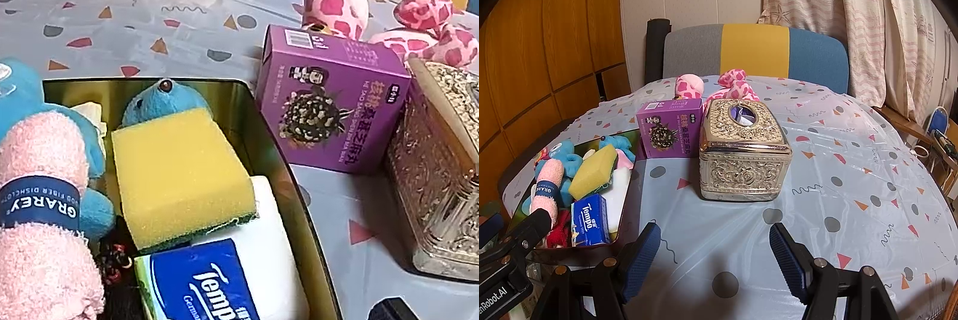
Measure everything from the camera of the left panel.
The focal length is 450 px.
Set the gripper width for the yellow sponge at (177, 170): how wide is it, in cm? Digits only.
6.9
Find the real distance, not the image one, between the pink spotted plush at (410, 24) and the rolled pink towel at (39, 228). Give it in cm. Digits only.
43.6
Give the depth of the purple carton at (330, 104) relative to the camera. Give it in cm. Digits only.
33.8
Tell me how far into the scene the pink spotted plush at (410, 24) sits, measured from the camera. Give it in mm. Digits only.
427
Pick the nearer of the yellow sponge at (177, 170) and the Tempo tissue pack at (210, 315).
Tempo tissue pack
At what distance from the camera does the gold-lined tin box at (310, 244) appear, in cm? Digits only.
23.8
